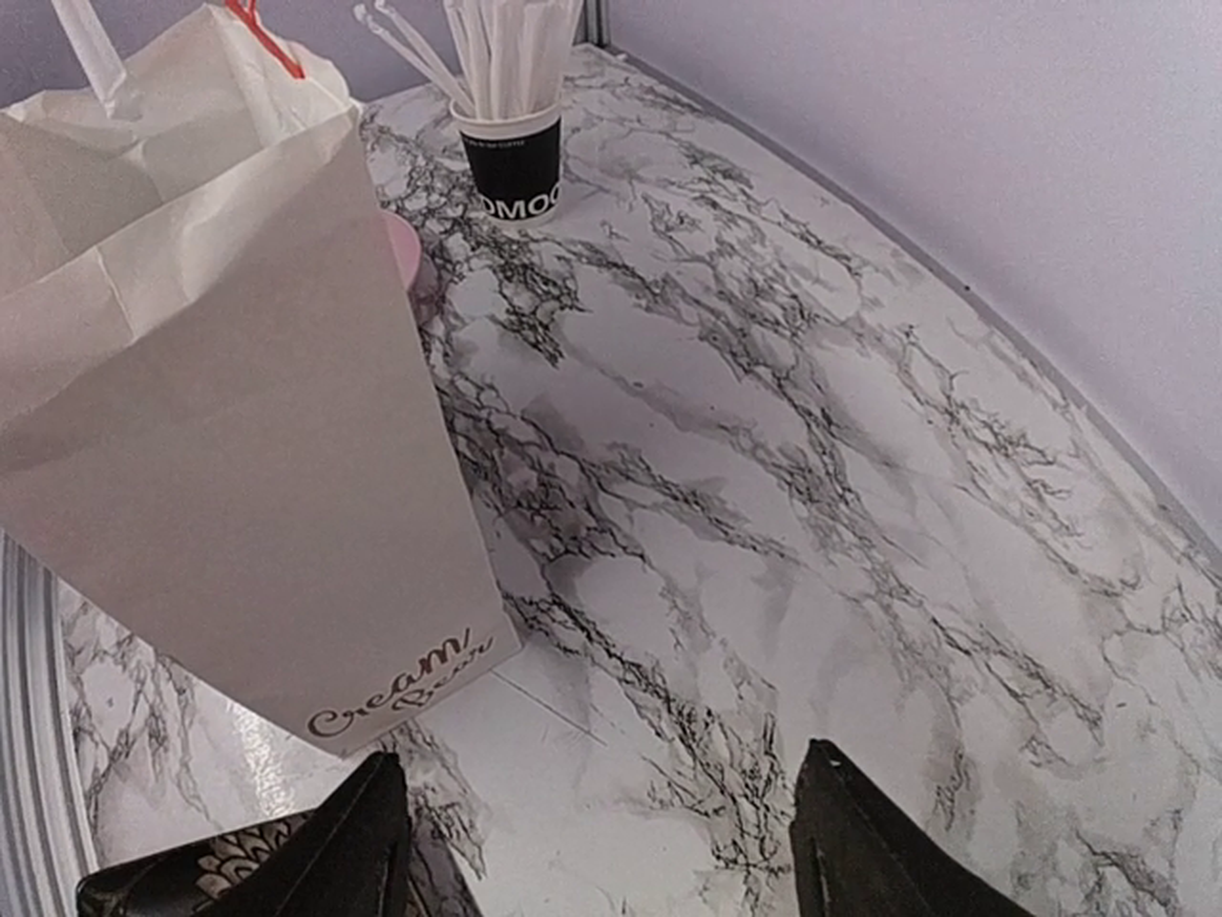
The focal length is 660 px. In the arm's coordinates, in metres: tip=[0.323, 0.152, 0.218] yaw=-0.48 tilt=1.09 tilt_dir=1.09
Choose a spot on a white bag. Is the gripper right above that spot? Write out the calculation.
White bag: at (226, 459)
Going straight down, the gripper lands at: (604, 845)
Error right in the picture ≈ -0.085 m
Error up in the picture ≈ 0.066 m
Picture right, in the arm's axes = (cos(yaw), sin(yaw)) = (cos(-0.48), sin(-0.48)) = (0.887, -0.462)
Picture up, in the arm's axes = (-sin(yaw), cos(yaw)) = (0.462, 0.887)
Move = error right × picture right + error up × picture up = -0.085 × (0.887, -0.462) + 0.066 × (0.462, 0.887) = (-0.045, 0.098) m
Target = tip + move = (0.323, 0.152) + (-0.045, 0.098) = (0.278, 0.250) m
Length of the move = √((-0.045)² + 0.098²) = 0.108 m
Lined up (within 0.02 m)? 0.108 ≥ 0.02, so no
